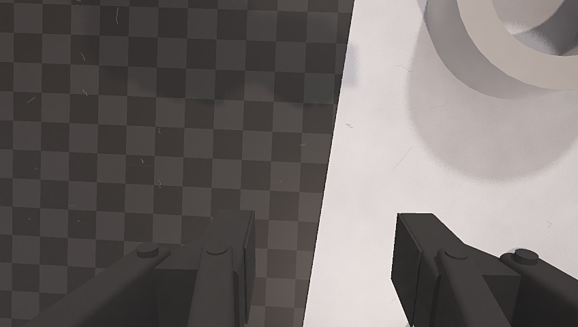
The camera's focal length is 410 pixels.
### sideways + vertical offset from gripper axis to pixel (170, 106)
8.8 centimeters to the left and 1.5 centimeters up.

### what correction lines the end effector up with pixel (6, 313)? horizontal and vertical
20.1 centimeters to the left and 12.0 centimeters down.

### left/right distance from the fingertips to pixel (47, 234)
17.2 centimeters to the left.

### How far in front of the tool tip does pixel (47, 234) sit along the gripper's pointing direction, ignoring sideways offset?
13.7 centimeters.

